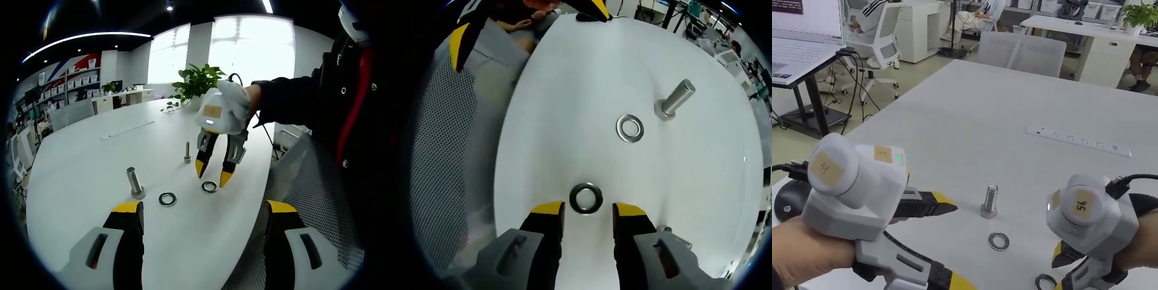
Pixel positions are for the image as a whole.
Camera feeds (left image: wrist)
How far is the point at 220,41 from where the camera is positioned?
6.888ft

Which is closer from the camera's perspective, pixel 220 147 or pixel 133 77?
pixel 220 147

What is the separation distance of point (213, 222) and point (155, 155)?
0.839ft

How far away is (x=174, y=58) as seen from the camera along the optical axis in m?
2.987

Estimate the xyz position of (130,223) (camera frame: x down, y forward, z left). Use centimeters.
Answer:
(5.4, 6.9, 4.9)

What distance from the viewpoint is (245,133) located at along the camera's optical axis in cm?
21.0

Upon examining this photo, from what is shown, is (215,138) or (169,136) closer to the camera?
(215,138)

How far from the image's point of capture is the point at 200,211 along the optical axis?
21.9 cm

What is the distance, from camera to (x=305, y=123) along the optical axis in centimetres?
23.8

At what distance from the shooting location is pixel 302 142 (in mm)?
259

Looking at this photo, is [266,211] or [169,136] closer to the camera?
[266,211]

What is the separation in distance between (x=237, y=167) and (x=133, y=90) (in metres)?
3.782

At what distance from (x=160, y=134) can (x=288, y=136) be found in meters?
1.232

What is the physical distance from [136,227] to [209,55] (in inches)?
125.81

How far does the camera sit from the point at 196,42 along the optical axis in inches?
93.98

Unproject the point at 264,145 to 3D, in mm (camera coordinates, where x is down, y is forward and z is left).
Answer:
(-10, 501, -282)

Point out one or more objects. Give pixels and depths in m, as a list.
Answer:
- small bolt (187, 153): 0.340 m

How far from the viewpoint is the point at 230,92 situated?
14.2cm
